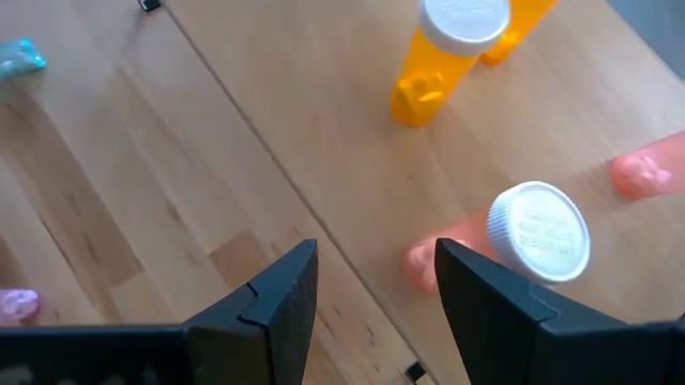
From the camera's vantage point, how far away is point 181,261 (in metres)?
0.269

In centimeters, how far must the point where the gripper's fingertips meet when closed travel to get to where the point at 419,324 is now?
5.0

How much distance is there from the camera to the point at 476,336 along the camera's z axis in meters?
0.080

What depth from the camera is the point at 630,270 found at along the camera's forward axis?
153 millimetres

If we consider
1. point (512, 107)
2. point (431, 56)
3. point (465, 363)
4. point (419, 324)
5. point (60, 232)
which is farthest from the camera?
point (60, 232)

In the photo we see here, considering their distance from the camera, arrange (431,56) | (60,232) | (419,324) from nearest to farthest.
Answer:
(431,56) < (419,324) < (60,232)

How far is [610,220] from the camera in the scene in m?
0.157

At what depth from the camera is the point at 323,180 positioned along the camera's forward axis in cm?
14.9

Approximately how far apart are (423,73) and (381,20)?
0.181 feet

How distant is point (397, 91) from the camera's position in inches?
5.85

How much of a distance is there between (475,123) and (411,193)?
4.6 centimetres

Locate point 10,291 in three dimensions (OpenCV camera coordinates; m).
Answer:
(-0.245, 0.071, 0.248)

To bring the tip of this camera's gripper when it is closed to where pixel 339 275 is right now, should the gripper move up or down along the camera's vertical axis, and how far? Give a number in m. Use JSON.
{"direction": "down", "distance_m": 0.049}

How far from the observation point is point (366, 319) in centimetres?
27.7

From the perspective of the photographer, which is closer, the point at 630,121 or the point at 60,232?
the point at 630,121

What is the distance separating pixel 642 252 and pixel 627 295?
0.071 feet

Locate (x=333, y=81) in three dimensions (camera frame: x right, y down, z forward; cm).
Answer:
(-0.7, -5.1, 15.9)

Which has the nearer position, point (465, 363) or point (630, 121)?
point (465, 363)

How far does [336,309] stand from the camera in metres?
0.276

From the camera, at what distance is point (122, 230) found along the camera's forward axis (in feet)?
0.884

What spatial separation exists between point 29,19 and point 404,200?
1.227 ft

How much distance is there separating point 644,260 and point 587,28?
12.0 cm

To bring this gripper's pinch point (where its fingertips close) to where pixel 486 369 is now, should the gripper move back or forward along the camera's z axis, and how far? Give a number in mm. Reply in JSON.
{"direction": "back", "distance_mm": 32}

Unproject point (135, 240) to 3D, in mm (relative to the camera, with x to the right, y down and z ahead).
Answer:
(-168, 37, 269)

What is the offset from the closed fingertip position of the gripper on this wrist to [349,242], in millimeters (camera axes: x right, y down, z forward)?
(-11, 2, 34)

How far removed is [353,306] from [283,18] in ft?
0.692
